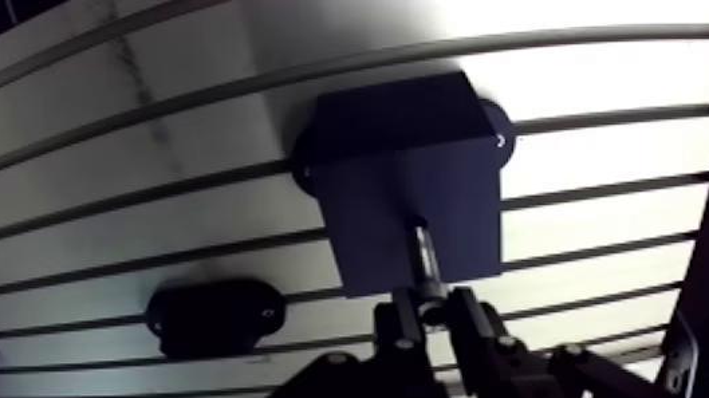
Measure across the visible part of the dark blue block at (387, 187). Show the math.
True size ≈ 7.5 cm
Endpoints: (315, 198), (500, 170)
Size in the image = √((500 - 315)² + (198 - 170)²) = 187 px
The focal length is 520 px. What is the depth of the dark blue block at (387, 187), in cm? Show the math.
Distance from the camera = focal length × true size / size in the image = 520 × 7.5 / 187 = 20.9 cm
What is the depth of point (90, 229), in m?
0.31
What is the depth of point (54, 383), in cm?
42.9
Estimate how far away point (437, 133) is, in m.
0.20
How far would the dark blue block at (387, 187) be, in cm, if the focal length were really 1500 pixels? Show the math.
Distance from the camera = focal length × true size / size in the image = 1500 × 7.5 / 187 = 60.2 cm
